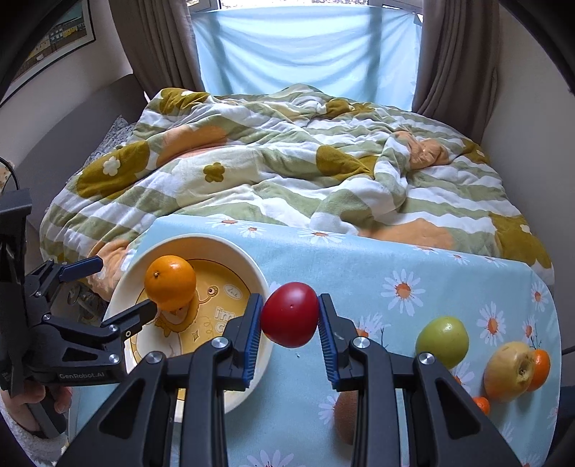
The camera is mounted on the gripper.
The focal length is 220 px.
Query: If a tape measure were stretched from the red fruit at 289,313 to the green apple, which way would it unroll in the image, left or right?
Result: Right.
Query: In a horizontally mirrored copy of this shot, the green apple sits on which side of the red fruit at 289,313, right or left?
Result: Left.
